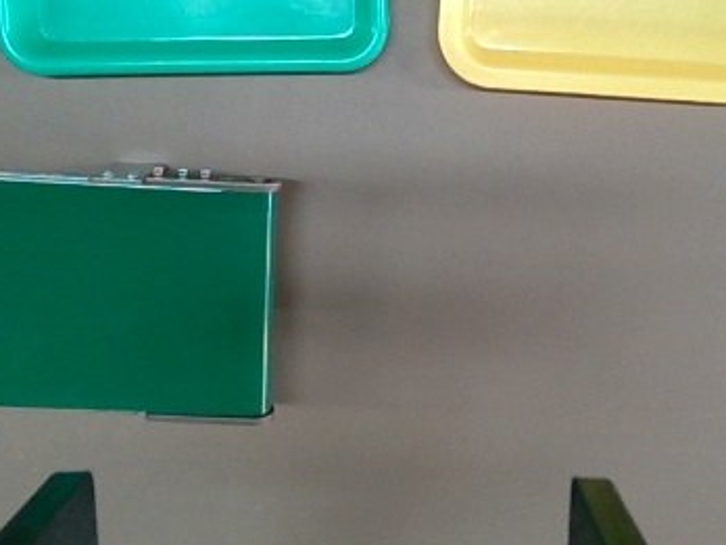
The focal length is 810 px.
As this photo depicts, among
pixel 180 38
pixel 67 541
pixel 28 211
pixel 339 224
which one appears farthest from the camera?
pixel 339 224

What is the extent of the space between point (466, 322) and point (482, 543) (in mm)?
184

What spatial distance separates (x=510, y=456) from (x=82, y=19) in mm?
440

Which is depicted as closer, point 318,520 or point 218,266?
point 218,266

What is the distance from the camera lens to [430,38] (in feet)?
1.757

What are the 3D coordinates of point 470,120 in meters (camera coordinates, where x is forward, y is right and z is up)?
(0.551, 0.075, 0.106)

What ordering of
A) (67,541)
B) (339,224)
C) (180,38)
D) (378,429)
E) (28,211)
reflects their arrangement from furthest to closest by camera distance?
1. (378,429)
2. (339,224)
3. (180,38)
4. (28,211)
5. (67,541)

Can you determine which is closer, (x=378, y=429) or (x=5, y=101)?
(x=5, y=101)

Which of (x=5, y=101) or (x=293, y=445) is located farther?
(x=293, y=445)

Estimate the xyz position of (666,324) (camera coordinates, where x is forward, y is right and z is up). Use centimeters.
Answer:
(59.3, 22.5, -3.8)

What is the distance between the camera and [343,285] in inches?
23.06

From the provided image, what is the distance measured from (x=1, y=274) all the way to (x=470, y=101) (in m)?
0.324

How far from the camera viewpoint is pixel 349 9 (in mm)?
530

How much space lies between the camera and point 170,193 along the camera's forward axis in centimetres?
49.8

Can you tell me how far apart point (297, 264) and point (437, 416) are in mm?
157

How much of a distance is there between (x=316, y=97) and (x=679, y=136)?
25.5 centimetres

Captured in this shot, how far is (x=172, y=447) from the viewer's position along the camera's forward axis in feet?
2.048

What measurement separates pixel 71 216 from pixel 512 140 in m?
0.293

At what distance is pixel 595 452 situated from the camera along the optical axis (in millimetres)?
623

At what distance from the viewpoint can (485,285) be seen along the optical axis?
1.920 ft

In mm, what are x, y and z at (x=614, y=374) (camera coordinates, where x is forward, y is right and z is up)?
(605, 188, -76)

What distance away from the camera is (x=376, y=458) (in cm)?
62.6

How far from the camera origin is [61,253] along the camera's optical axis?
0.509m
